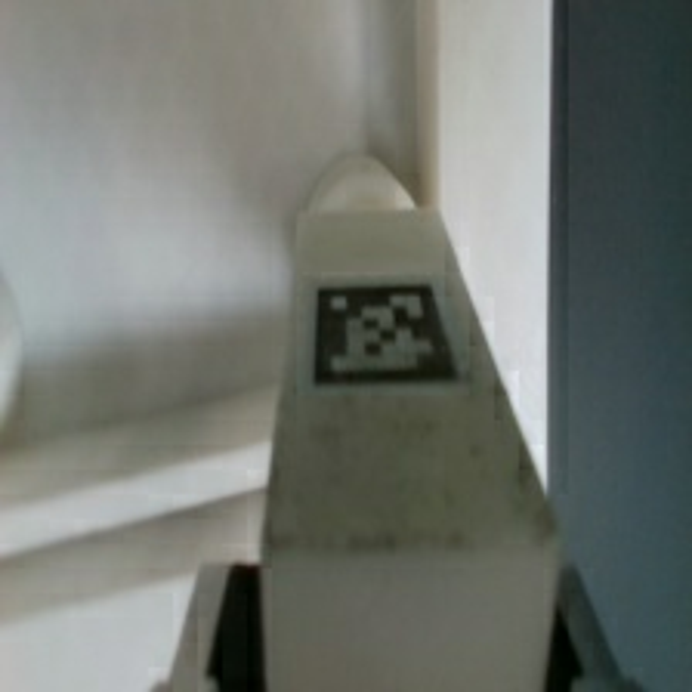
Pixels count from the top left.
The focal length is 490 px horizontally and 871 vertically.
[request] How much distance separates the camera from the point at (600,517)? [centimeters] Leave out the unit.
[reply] 16.9
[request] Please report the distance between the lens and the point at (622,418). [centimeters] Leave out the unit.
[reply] 16.4
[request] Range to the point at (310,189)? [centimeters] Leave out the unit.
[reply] 14.3
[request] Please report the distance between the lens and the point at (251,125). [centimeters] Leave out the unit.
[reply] 13.9
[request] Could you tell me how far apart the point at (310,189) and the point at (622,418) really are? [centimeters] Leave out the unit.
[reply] 11.2
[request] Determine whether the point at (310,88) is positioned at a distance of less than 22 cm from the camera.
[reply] Yep.
